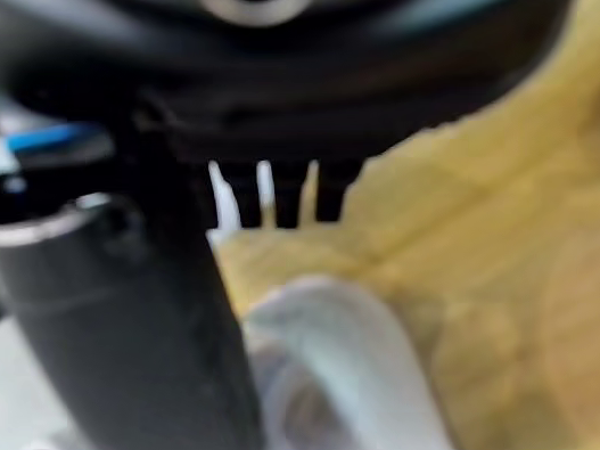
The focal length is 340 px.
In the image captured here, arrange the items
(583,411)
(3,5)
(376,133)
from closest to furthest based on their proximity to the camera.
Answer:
(3,5)
(376,133)
(583,411)

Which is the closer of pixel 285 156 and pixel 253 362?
pixel 285 156

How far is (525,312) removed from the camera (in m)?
0.132

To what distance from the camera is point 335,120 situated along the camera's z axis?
60mm

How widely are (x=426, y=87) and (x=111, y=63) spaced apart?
48 millimetres

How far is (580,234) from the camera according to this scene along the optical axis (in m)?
0.138

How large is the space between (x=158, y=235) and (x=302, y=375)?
93 millimetres

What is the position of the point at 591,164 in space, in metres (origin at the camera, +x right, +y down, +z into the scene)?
(0.125, -0.026, 0.152)

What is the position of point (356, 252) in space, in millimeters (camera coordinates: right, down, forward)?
(34, 16, 211)

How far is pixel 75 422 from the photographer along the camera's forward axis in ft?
0.223

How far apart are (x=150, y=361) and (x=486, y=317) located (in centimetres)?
13.1

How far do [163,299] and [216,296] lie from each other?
12mm

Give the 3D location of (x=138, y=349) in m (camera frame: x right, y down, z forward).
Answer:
(-0.030, 0.023, 0.062)

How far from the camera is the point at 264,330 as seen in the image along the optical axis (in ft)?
0.498

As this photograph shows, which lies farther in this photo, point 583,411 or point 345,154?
point 583,411

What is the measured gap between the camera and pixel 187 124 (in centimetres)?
5.6

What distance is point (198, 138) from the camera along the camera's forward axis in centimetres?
6.1

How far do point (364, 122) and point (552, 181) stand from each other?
0.143 metres

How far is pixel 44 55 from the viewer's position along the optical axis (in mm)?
46

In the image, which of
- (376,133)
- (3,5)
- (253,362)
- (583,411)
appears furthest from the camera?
(253,362)

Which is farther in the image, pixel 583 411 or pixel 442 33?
pixel 583 411

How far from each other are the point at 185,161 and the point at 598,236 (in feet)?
0.489

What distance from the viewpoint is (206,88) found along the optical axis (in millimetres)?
51
